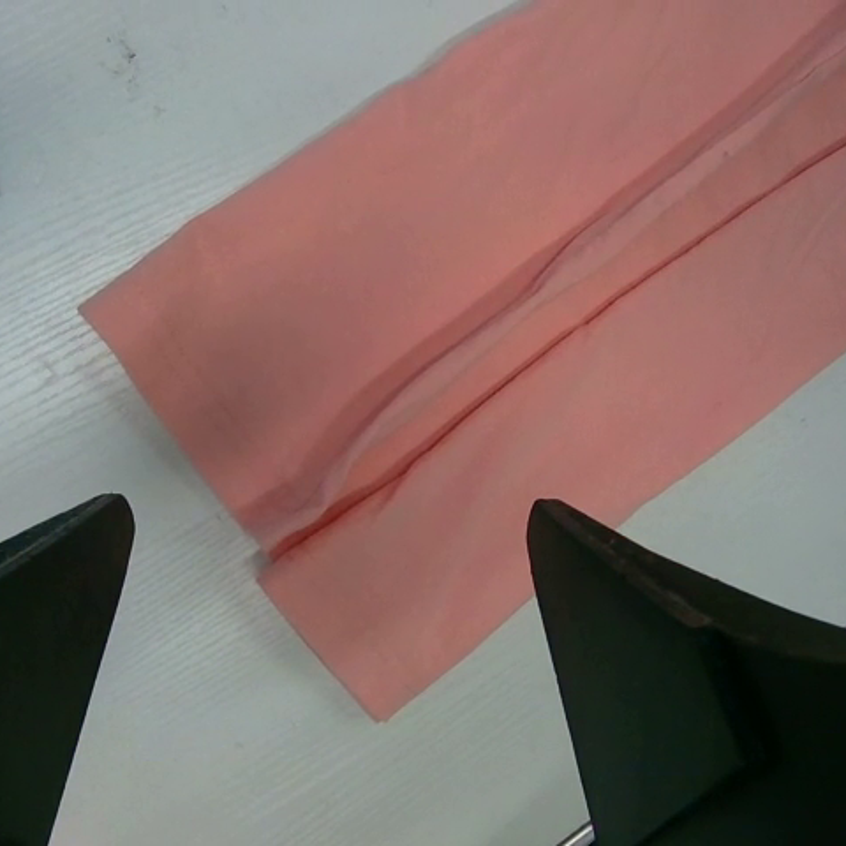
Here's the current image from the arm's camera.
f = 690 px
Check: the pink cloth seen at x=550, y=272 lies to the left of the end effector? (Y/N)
N

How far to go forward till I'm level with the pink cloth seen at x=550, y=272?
About 0.171 m along the axis.

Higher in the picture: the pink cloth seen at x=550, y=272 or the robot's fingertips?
The pink cloth seen at x=550, y=272 is higher in the picture.

